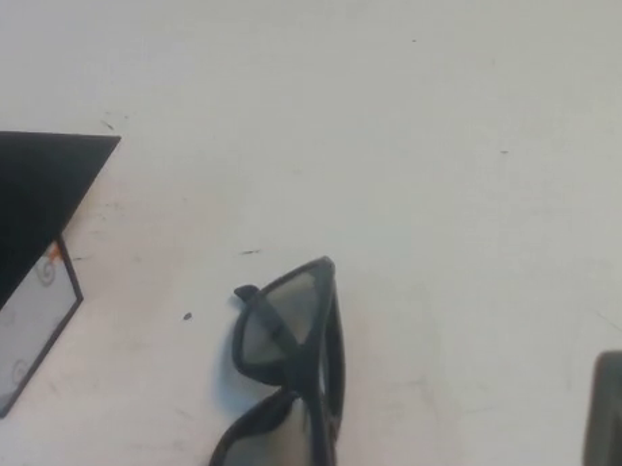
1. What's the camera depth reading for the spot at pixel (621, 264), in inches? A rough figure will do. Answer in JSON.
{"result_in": 14}
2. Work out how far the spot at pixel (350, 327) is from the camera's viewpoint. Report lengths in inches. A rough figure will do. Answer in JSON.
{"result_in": 13}
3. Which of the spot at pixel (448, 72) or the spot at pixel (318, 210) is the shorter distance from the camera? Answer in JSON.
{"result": "spot at pixel (318, 210)"}
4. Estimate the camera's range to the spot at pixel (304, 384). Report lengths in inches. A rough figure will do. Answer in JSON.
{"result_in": 11}
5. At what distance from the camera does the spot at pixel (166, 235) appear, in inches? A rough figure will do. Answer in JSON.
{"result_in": 15}
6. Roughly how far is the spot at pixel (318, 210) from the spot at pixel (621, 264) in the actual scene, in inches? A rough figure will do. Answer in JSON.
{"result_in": 6}
